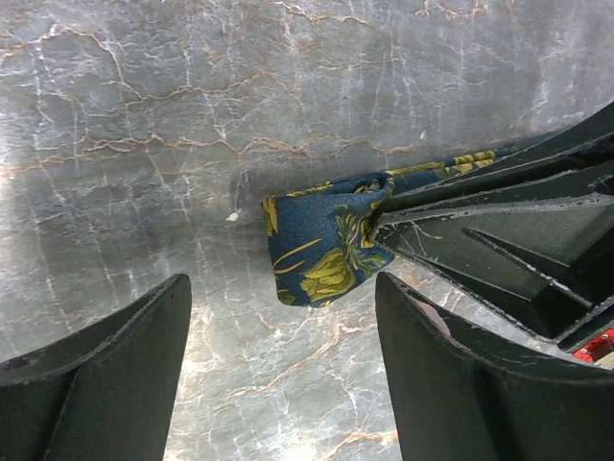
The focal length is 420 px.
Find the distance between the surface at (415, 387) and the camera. 10.3 centimetres
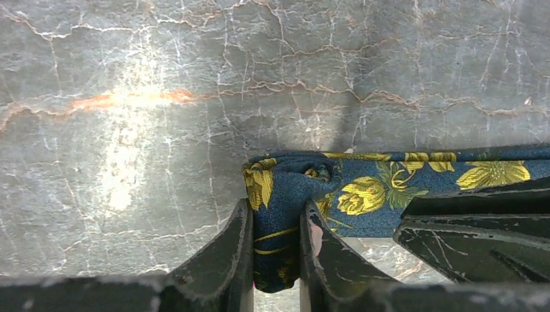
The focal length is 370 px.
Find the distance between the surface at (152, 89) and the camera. 16.5 centimetres
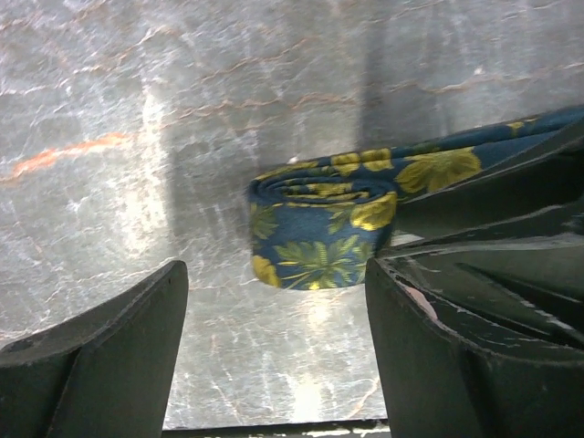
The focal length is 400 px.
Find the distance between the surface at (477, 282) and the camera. 15.1 centimetres
